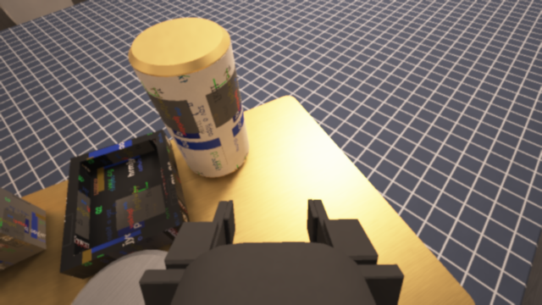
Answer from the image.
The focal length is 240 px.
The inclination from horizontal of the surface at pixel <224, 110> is 90 degrees.
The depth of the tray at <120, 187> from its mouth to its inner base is 16 mm.
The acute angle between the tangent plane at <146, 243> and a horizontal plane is 89 degrees.
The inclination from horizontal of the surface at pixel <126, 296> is 0 degrees.
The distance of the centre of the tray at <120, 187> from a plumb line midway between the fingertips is 137 mm.
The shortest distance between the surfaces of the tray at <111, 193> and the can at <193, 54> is 10 mm.
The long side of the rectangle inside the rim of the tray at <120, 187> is 89 mm.
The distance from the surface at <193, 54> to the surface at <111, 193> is 156 mm.
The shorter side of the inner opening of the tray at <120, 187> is 68 mm.
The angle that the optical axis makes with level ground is 53 degrees.
